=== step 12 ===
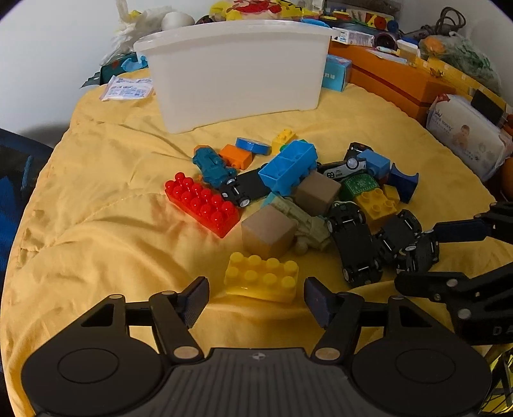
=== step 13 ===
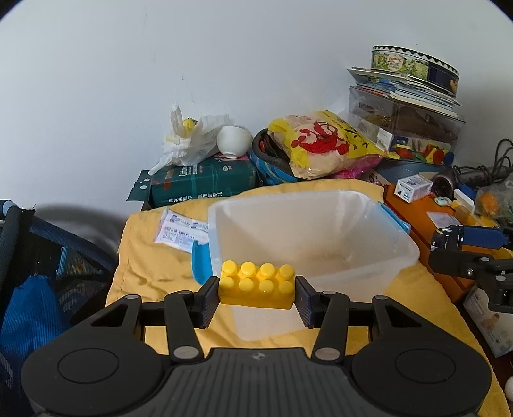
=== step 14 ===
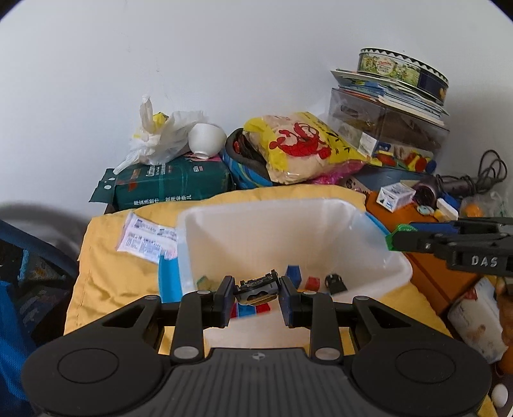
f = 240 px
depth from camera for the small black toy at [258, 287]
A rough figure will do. Approximately 14 centimeters
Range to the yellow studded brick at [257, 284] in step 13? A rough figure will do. Approximately 14 centimeters
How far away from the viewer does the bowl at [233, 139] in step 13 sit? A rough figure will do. Approximately 59 centimeters
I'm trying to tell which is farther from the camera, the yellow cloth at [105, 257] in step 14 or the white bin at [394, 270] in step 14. The yellow cloth
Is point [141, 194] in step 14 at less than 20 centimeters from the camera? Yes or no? No
